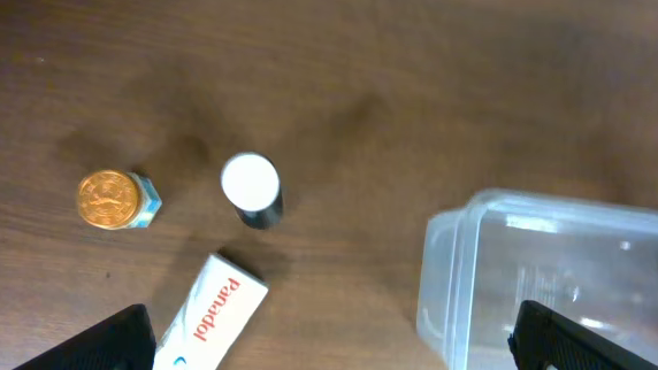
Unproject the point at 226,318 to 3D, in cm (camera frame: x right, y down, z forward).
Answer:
(-7.5, 9.7, 27.0)

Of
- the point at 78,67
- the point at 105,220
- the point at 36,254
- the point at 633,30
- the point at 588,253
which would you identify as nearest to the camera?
the point at 105,220

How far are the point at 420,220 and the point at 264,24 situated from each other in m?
0.22

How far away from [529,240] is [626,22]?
25.4 centimetres

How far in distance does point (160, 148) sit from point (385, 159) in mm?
189

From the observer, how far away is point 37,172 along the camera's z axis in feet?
0.97

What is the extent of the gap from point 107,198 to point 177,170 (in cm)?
6.5

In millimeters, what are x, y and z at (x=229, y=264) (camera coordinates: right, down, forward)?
(-74, 59, 278)

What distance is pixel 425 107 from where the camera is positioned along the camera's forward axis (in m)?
0.34

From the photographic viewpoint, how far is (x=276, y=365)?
299mm

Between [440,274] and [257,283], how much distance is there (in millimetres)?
157

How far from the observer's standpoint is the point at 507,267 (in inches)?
12.99

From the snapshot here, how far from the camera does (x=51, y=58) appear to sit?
1.007 ft

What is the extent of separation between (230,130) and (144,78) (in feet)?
0.27

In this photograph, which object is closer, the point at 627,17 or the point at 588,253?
the point at 588,253

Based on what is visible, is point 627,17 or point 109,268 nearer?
point 109,268

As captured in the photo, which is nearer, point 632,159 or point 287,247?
point 287,247

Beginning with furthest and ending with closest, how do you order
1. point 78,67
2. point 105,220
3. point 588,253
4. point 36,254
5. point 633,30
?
1. point 633,30
2. point 588,253
3. point 78,67
4. point 36,254
5. point 105,220

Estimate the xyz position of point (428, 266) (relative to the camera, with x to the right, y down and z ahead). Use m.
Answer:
(0.087, 0.071, 0.322)

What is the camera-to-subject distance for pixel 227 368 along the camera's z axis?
0.965 feet

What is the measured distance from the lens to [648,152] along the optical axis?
0.36m

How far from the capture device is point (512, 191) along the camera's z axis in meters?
0.34

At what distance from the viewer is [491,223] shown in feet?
1.09
